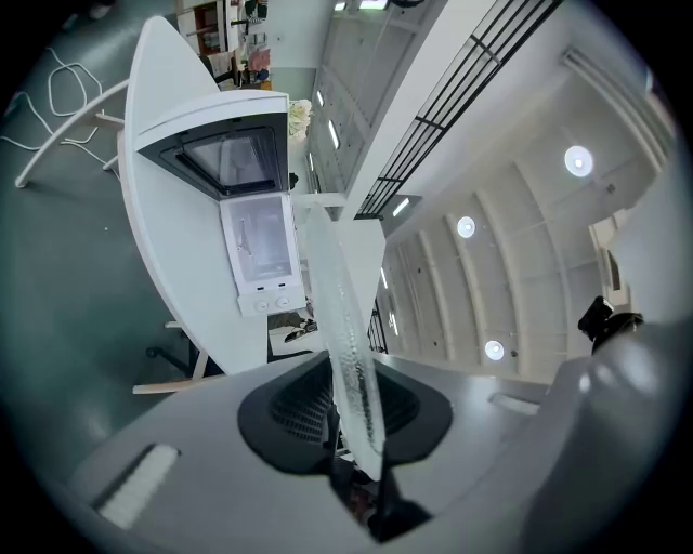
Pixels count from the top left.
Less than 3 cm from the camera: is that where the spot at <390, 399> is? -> no
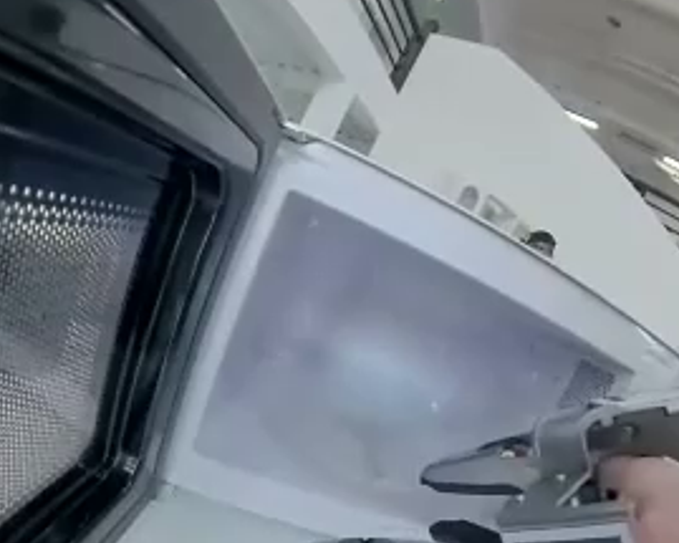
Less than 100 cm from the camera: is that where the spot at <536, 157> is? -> no
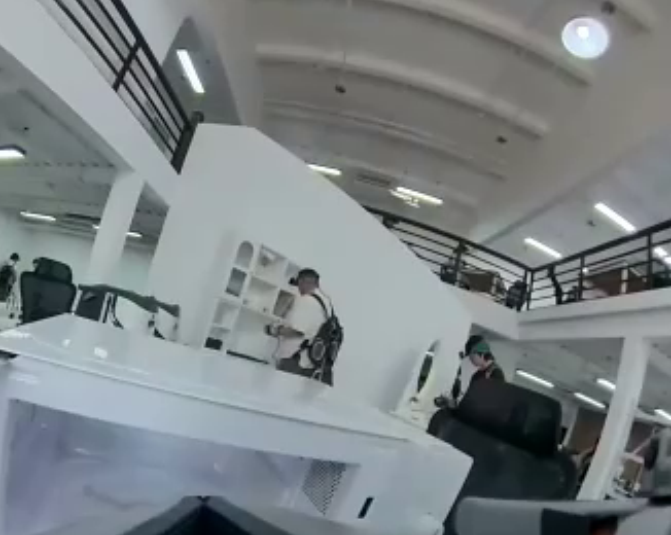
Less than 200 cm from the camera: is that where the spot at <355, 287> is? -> no
